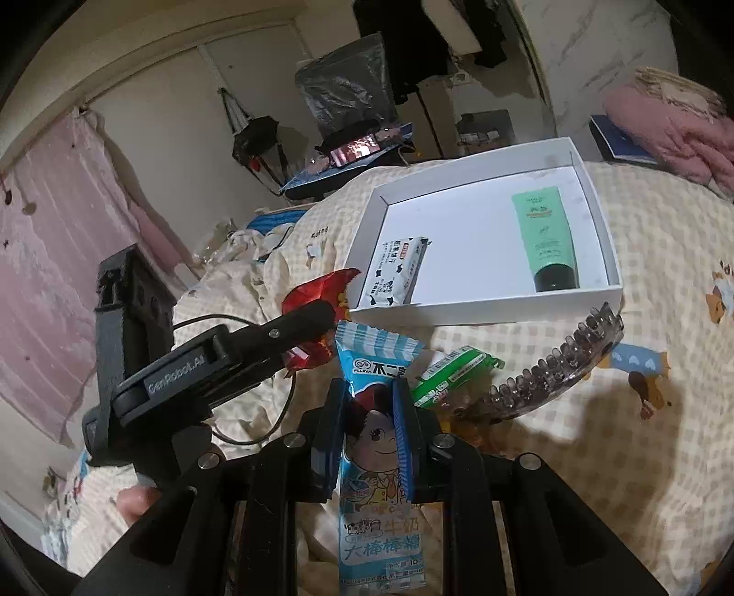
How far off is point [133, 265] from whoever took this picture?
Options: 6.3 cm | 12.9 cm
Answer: 12.9 cm
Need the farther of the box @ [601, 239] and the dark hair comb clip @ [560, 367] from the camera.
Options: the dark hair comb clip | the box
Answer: the box
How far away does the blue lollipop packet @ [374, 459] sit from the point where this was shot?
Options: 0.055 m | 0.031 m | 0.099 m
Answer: 0.099 m
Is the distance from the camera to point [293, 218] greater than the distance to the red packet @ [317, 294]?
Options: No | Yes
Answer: Yes
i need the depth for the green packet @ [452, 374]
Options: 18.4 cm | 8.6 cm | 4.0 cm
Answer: 18.4 cm
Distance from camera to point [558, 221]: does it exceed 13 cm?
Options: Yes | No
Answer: Yes
